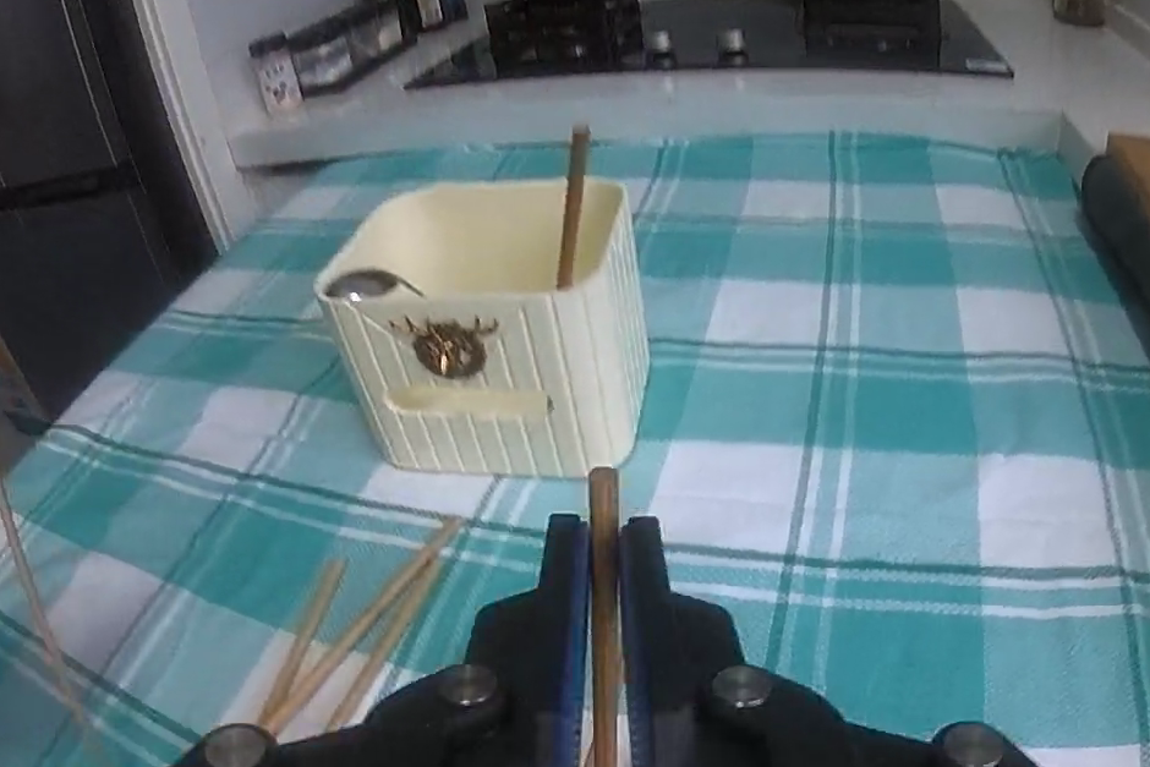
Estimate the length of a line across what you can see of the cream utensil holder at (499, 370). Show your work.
Physical size ≈ 17.6 cm
Opposite edges: (477, 184), (487, 472)
Size in the image = sqrt((487 - 477)^2 + (472 - 184)^2) = 288 px
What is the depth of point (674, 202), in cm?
66.5
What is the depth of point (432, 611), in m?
0.350
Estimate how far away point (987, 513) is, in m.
0.343
